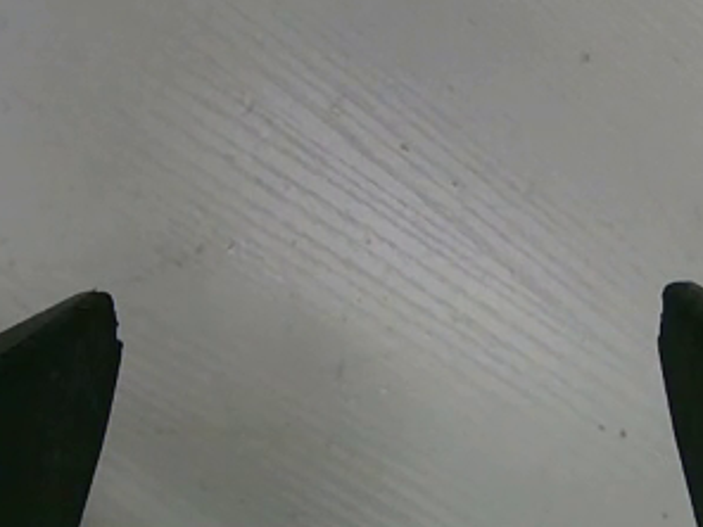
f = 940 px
camera-to-spot at pixel (568, 399) distance: 10.7 inches
measured depth of the spot at pixel (388, 233): 10.4 inches
the spot at pixel (65, 117) depth estimate: 9.8 inches
the spot at pixel (542, 252) z distance from camera: 10.7 inches
depth of the spot at pixel (214, 319): 10.0 inches
the spot at pixel (457, 179) depth value: 10.6 inches
depth at the spot at pixel (483, 93): 10.6 inches
